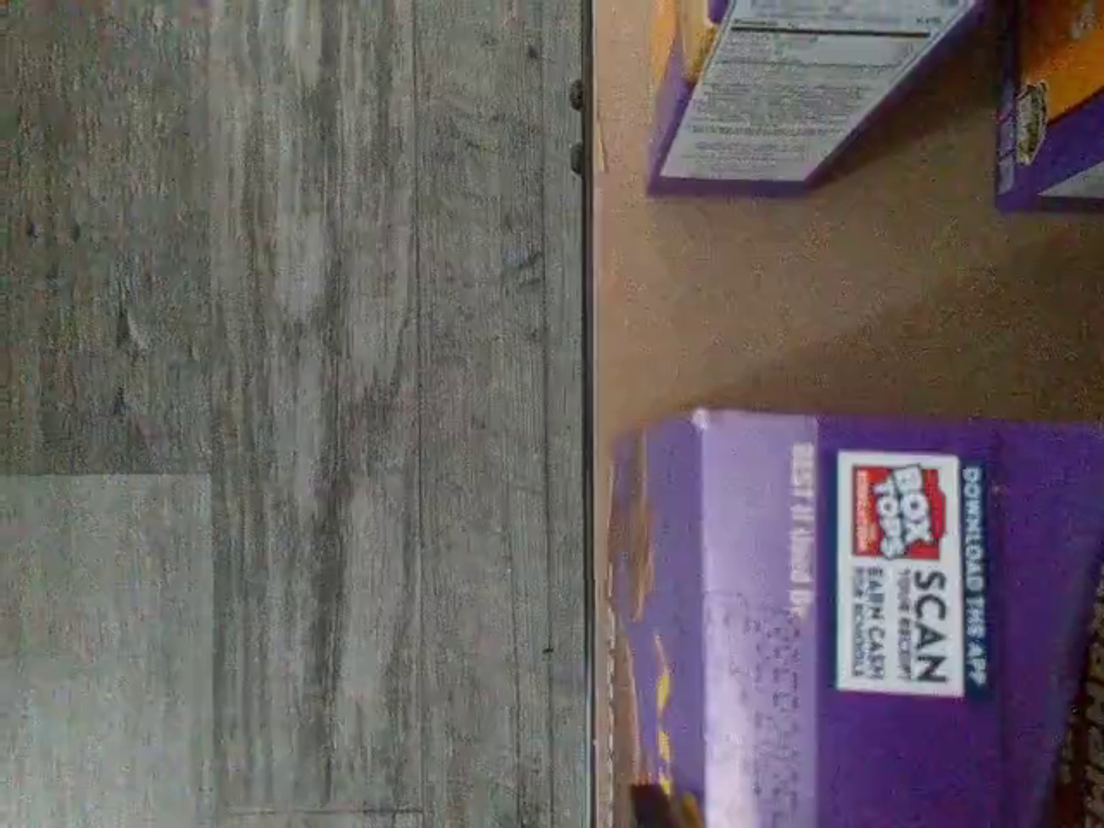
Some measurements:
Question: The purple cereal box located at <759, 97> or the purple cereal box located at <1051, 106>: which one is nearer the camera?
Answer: the purple cereal box located at <759, 97>

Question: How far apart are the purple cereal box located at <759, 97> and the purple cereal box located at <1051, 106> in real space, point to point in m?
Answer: 0.105 metres

